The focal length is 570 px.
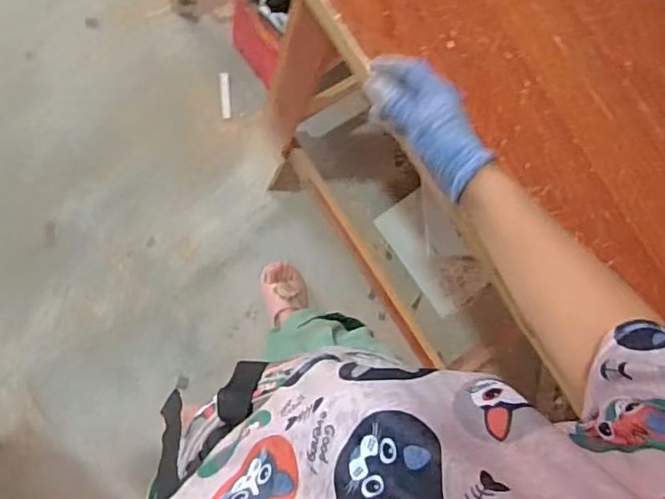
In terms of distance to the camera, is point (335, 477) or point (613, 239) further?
point (613, 239)

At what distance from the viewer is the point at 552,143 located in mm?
622

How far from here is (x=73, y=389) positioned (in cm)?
120.3

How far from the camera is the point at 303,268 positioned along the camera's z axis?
4.280 ft

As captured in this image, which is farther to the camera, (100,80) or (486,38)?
(100,80)

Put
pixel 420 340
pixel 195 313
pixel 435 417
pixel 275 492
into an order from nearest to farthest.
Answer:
1. pixel 435 417
2. pixel 275 492
3. pixel 420 340
4. pixel 195 313

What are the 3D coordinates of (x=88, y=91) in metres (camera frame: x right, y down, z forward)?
(-0.543, -0.351, 1.270)

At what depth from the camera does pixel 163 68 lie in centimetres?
130.2

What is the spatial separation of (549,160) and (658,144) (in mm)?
127

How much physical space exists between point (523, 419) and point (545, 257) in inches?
7.97

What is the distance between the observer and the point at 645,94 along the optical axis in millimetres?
633

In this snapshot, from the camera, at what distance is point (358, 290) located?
1.328m

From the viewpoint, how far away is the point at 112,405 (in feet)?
3.984

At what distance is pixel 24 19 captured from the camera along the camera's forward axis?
126.0 centimetres

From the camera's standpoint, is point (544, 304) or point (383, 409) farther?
point (544, 304)

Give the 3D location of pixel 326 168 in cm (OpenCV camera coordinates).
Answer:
(-1.5, -18.6, 131.8)

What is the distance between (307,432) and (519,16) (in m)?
0.527

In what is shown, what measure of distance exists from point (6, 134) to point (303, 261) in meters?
0.689

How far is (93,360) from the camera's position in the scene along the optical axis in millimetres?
1212

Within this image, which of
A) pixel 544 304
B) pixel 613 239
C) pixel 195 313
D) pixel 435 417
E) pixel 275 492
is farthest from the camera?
pixel 195 313

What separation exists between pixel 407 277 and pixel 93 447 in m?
0.773

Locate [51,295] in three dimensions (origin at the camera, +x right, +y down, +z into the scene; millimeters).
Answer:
(-592, 97, 1202)

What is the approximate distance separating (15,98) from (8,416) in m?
0.672
